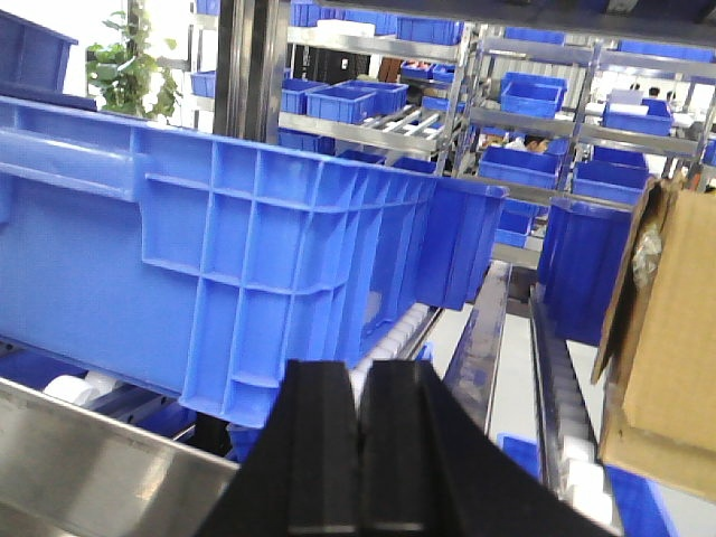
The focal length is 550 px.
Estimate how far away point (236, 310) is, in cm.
31.2
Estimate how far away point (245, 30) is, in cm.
99.1
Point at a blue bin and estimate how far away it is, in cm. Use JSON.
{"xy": [585, 239], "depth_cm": 67.8}
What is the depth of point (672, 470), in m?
0.360
